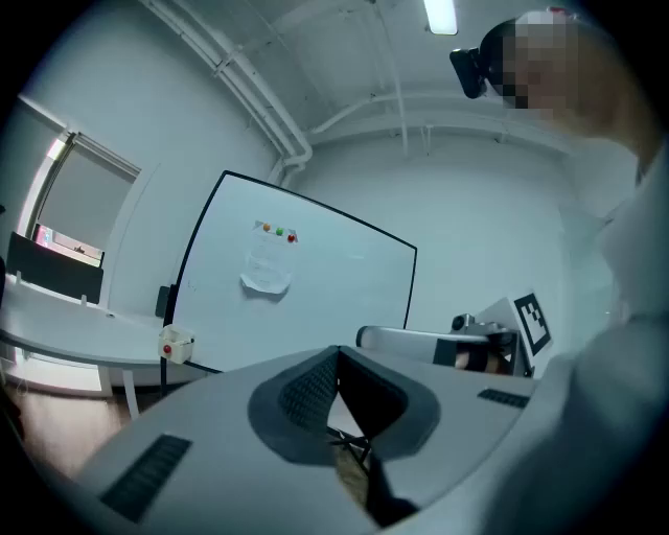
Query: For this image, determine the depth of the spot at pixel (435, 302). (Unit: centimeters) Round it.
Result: 113 cm.
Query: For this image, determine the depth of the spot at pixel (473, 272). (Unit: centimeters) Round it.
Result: 105 cm.
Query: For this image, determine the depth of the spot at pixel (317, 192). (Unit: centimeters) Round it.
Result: 197 cm.
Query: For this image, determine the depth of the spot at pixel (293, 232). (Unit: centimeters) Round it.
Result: 71 cm.
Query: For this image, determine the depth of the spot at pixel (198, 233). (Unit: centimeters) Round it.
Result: 55 cm.
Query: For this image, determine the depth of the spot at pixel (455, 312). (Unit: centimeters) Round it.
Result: 103 cm.
